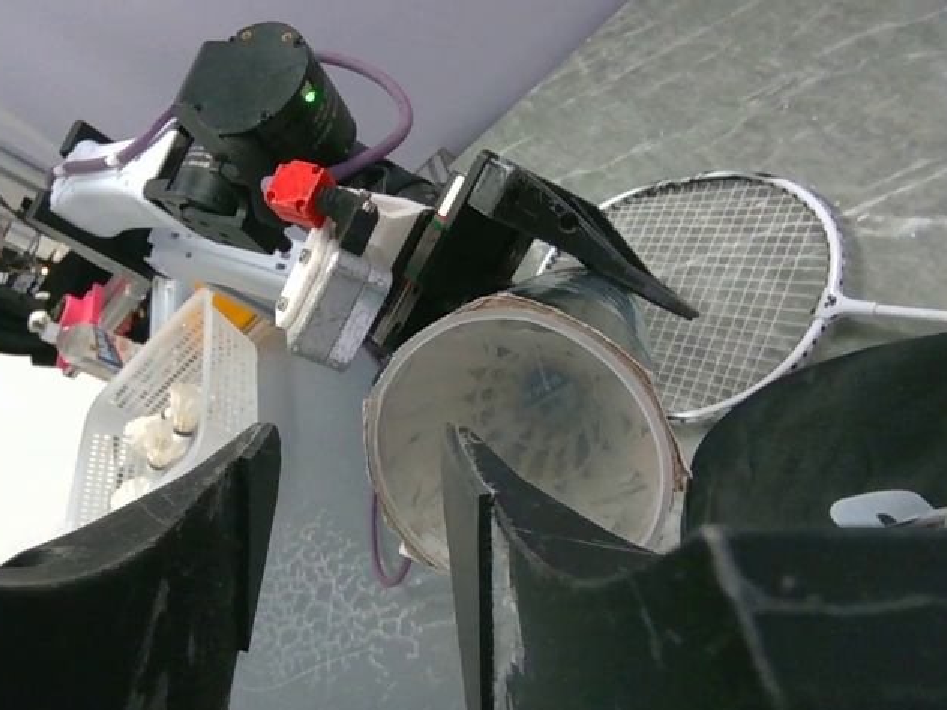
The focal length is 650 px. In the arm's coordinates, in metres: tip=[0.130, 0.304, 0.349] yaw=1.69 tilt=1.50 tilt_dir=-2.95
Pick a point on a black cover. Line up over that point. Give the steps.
Black cover: pixel (872, 421)
Spot straight below the gripper: (376, 445)
Gap right in the picture ≈ 0.072 m
Gap up in the picture ≈ 0.105 m
Picture right, in the arm's axes = (cos(yaw), sin(yaw)) = (cos(1.69), sin(1.69)) = (-0.119, 0.993)
Picture up, in the arm's axes = (-sin(yaw), cos(yaw)) = (-0.993, -0.119)
Move = gap right * picture right + gap up * picture up = 0.072 * (-0.119, 0.993) + 0.105 * (-0.993, -0.119) = (-0.113, 0.059) m
Goal = tip + move = (0.130, 0.304) + (-0.113, 0.059) = (0.017, 0.363) m
Length of the move = sqrt((-0.113)^2 + 0.059^2) = 0.127 m
Already lined up (within 0.02 m)? 0.127 >= 0.02, so no
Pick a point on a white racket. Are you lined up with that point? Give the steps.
White racket: pixel (731, 233)
Spot straight below the gripper: (376, 445)
Gap right in the picture ≈ 0.041 m
Gap up in the picture ≈ 0.277 m
Picture right, in the arm's axes = (cos(yaw), sin(yaw)) = (cos(1.69), sin(1.69)) = (-0.119, 0.993)
Picture up, in the arm's axes = (-sin(yaw), cos(yaw)) = (-0.993, -0.119)
Move = gap right * picture right + gap up * picture up = 0.041 * (-0.119, 0.993) + 0.277 * (-0.993, -0.119) = (-0.280, 0.008) m
Goal = tip + move = (0.130, 0.304) + (-0.280, 0.008) = (-0.150, 0.312) m
Length of the move = sqrt((-0.280)^2 + 0.008^2) = 0.280 m
Lined up (within 0.02 m)? 0.280 >= 0.02, so no
